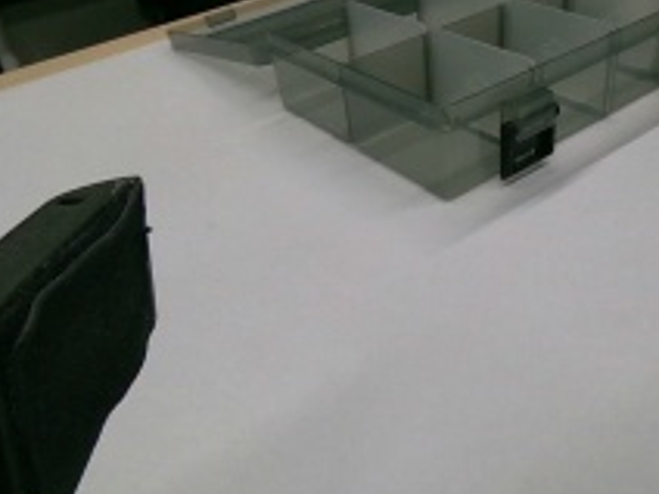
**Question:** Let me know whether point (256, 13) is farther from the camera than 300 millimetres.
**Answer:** Yes.

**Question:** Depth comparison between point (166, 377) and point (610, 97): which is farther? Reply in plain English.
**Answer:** Of point (166, 377) and point (610, 97), the more distant from the viewpoint is point (610, 97).

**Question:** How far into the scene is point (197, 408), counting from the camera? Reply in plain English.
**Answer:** The z-distance from the camera to point (197, 408) is 195 millimetres.

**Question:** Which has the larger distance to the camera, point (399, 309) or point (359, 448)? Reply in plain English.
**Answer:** Of the pair point (399, 309) and point (359, 448), the one farther out is point (399, 309).

